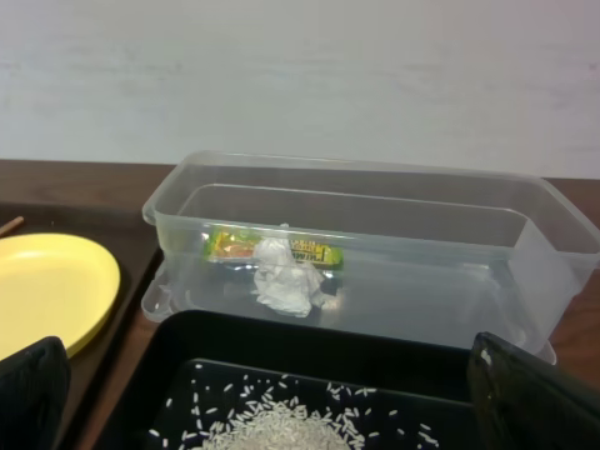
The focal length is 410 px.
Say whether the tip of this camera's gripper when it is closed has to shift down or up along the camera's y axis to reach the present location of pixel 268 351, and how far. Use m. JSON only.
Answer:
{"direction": "down", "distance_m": 0.054}

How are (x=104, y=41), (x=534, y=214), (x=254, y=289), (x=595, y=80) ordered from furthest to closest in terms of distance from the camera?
(x=595, y=80), (x=104, y=41), (x=534, y=214), (x=254, y=289)

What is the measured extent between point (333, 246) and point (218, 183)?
147 mm

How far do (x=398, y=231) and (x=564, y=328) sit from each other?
154 millimetres

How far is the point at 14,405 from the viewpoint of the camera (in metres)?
0.071

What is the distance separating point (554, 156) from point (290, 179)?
17.22 inches

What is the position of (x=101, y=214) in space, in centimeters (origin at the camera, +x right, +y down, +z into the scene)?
(-22.8, -1.2, 44.6)

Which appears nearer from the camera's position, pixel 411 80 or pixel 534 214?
pixel 534 214

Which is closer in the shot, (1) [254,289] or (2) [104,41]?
(1) [254,289]

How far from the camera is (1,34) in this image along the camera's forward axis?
496 millimetres

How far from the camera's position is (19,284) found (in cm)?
34.1

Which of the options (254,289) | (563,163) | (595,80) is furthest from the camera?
(563,163)

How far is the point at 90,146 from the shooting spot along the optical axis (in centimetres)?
58.0

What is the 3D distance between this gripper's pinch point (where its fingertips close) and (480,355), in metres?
0.050

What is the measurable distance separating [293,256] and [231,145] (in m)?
0.338

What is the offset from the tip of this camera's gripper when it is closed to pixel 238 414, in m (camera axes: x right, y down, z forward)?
(-0.030, 0.087, 0.162)

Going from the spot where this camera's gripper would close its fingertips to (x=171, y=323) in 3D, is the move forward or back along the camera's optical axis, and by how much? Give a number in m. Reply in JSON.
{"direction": "forward", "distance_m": 0.177}

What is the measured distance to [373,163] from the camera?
1.982 ft

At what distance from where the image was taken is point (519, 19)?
20.26 inches

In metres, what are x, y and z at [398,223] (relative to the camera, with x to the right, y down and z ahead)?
(0.092, -0.002, 0.398)

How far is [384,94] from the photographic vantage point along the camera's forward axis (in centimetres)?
55.4

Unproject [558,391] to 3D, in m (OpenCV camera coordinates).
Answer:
(0.043, 0.028, 0.072)

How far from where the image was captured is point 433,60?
1.754ft

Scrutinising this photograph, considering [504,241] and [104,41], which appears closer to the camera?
[504,241]

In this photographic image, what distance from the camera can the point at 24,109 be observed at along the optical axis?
1.795 feet

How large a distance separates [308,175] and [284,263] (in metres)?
0.111

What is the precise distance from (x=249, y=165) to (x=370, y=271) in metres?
0.148
